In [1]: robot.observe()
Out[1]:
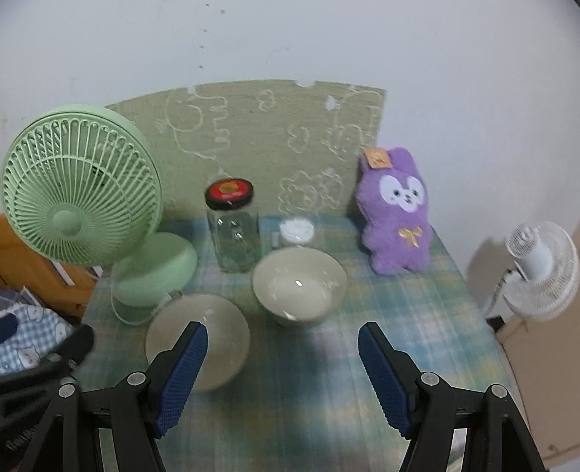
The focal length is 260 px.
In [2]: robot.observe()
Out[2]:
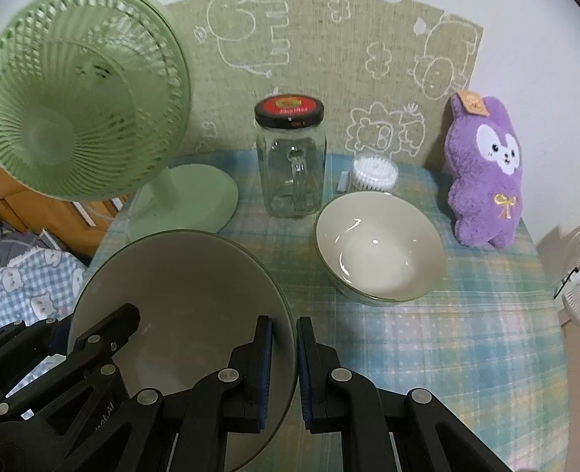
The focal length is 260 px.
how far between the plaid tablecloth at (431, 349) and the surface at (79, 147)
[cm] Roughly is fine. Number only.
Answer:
35
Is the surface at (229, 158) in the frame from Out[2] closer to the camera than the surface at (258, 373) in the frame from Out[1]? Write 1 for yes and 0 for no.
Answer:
0
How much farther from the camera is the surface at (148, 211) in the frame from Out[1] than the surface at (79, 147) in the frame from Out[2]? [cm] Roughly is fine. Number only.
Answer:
12
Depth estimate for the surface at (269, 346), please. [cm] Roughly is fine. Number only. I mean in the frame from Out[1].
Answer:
32
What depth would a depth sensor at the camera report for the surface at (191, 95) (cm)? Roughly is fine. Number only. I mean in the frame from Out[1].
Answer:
35
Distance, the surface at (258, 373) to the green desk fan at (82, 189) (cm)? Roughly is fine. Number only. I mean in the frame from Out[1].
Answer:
29
